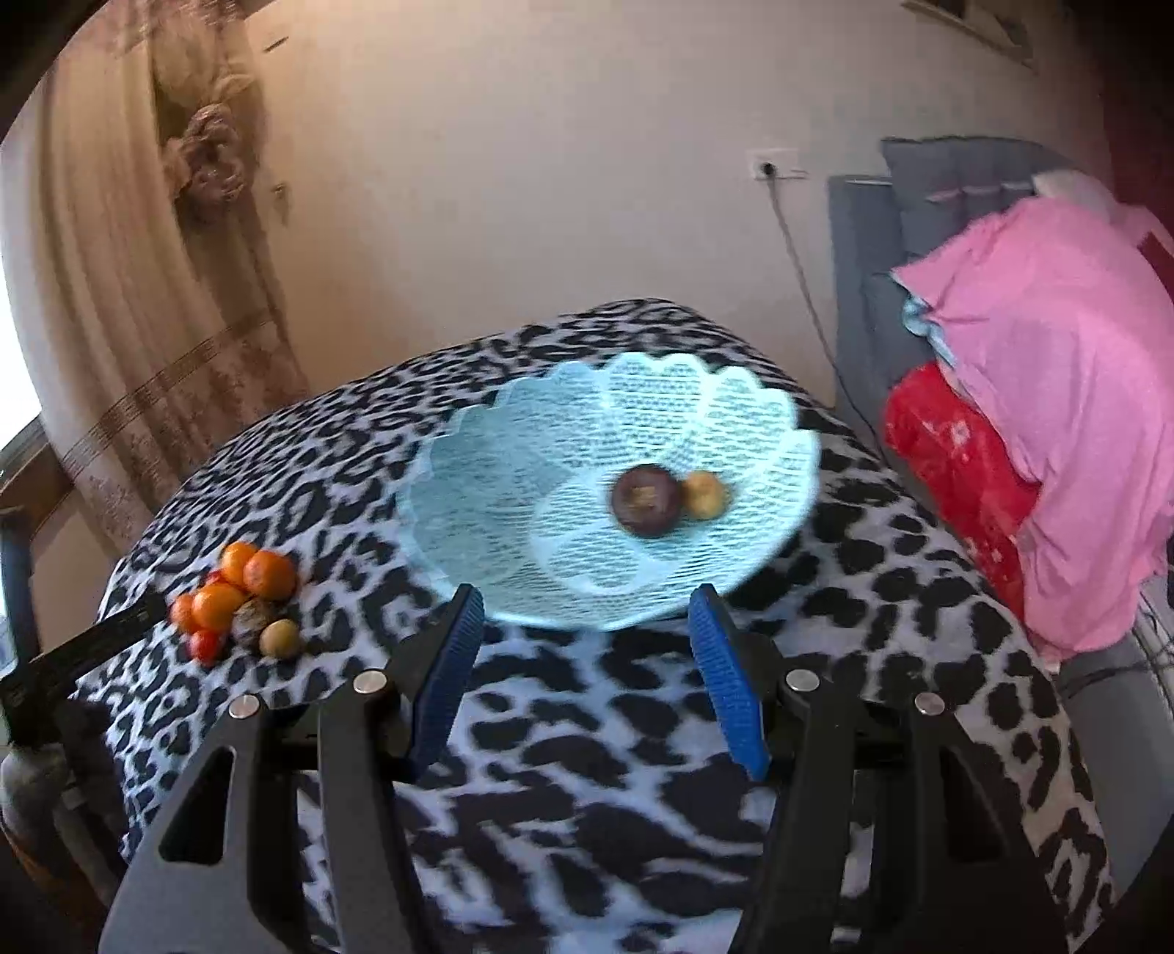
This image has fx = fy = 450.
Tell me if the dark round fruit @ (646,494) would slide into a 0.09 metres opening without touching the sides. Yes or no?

yes

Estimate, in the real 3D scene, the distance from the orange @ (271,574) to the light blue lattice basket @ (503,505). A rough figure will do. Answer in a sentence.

As the crow flies, the orange @ (271,574) to the light blue lattice basket @ (503,505) is 0.18 metres.

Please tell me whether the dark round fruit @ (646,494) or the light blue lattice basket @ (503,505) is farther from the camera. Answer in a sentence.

Of the dark round fruit @ (646,494) and the light blue lattice basket @ (503,505), the one with the larger depth is the light blue lattice basket.

